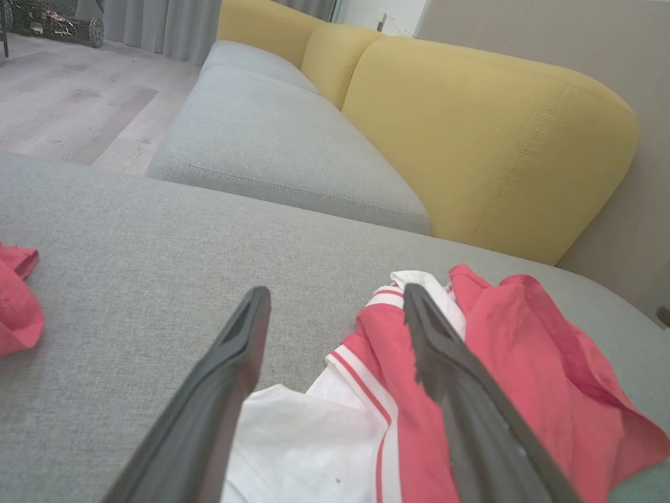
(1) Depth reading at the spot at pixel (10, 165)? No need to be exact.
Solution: The spot at pixel (10, 165) sits about 33 cm away.
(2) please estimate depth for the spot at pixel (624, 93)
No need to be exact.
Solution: The camera is 76 cm from the spot at pixel (624, 93).
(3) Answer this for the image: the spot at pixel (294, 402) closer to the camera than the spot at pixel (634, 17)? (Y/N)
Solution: Y
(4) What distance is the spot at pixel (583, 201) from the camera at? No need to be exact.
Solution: 70 cm, roughly.
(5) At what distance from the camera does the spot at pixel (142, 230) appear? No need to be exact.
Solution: 30 cm or so.
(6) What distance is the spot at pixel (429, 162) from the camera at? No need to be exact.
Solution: Roughly 86 cm from the viewpoint.
